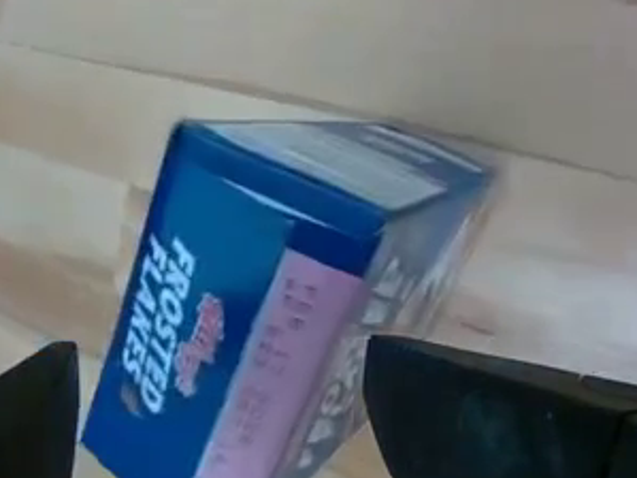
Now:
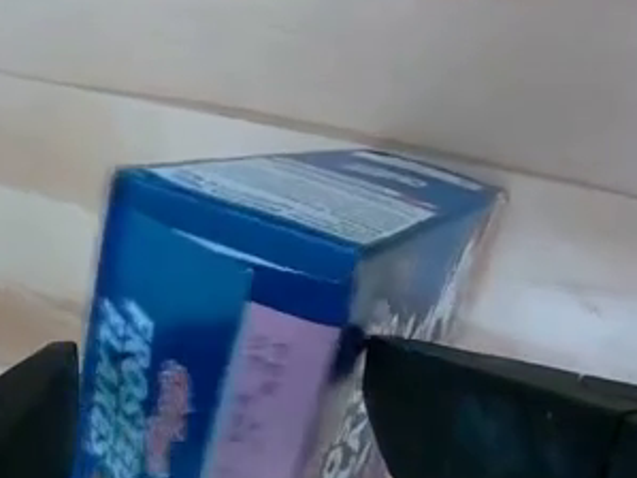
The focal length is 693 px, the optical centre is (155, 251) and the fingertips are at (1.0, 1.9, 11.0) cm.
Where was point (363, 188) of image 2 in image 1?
[381, 160]
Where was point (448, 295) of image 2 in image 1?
[443, 261]
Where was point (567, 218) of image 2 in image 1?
[553, 195]
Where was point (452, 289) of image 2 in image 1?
[447, 256]
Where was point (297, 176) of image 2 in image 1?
[326, 143]
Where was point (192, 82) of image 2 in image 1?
[213, 61]
